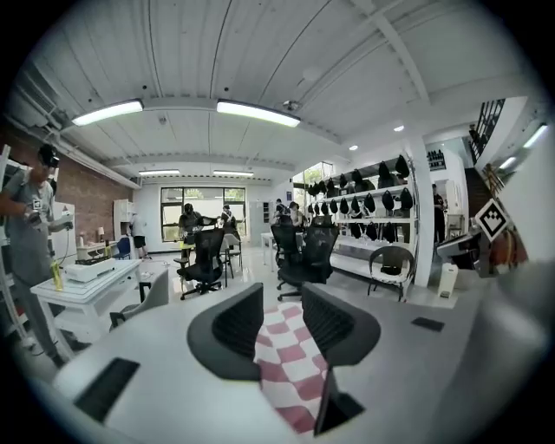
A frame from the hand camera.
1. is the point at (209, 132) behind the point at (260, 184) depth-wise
Nope
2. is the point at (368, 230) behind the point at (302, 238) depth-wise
Nope
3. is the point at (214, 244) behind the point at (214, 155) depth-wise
Nope
